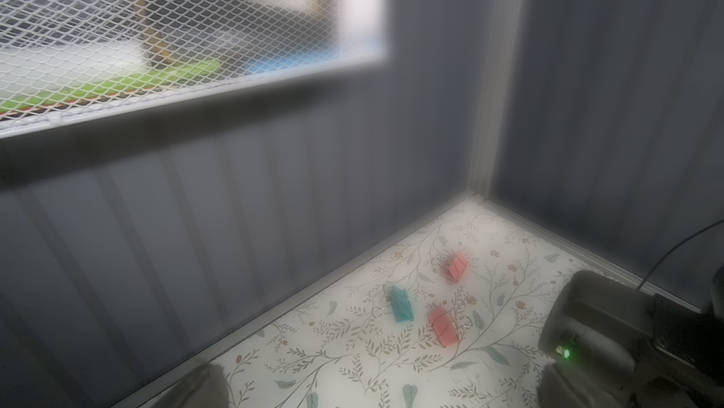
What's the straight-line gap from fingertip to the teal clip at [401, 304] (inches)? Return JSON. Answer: {"answer_in": 17}
